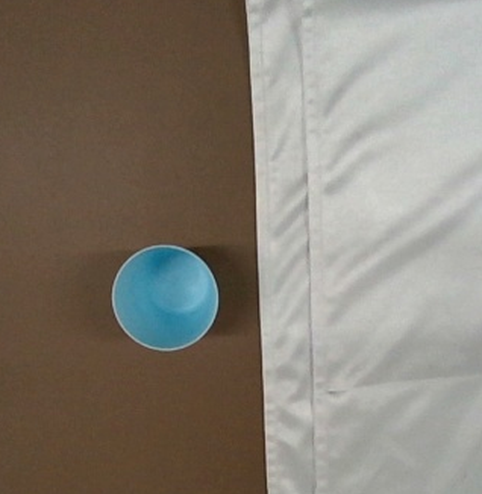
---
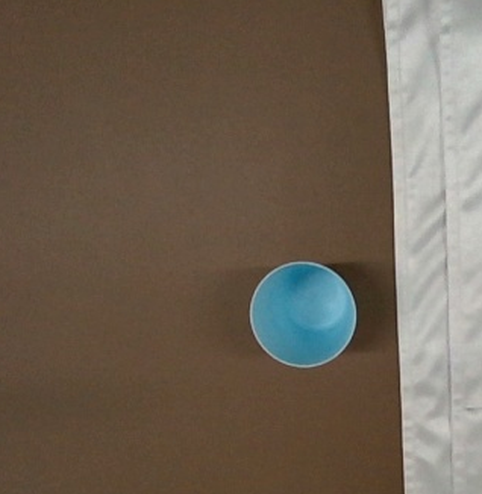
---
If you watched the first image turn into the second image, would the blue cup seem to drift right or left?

right

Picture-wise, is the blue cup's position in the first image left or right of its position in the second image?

left

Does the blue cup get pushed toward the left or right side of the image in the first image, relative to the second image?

left

